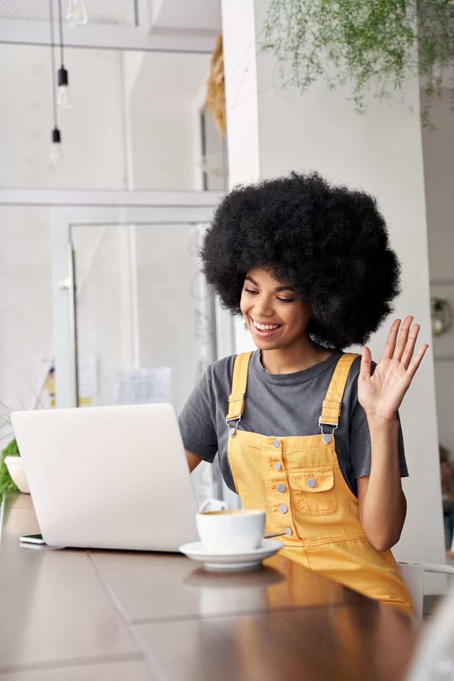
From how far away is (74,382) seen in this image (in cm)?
349

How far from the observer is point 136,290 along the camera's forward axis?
12.4 ft

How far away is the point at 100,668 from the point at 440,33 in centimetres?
248

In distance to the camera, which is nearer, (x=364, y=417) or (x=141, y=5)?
(x=364, y=417)

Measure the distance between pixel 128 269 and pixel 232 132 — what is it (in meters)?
1.53

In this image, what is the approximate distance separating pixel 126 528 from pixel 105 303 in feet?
8.91

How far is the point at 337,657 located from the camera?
0.61 m

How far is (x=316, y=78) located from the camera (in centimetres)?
222

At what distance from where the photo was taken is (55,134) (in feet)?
12.5

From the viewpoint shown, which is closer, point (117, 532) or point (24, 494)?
point (117, 532)

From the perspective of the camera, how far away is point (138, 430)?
1.02m

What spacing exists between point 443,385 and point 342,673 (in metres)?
4.14

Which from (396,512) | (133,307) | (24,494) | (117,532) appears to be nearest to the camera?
(117,532)

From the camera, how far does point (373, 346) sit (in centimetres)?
225

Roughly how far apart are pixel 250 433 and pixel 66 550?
1.71ft

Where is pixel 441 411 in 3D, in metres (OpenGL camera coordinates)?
(1.45, -0.48, -4.46)

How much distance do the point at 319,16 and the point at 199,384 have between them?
1.23 meters

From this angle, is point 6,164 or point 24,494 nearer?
point 24,494

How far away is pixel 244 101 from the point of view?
226 cm

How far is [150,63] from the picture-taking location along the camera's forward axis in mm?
3904

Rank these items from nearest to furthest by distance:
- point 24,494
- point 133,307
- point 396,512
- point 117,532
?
point 117,532
point 396,512
point 24,494
point 133,307

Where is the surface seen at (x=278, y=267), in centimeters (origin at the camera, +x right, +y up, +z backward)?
(12, 17, -158)

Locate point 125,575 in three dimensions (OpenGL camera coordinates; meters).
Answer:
(-0.15, -0.34, -0.95)
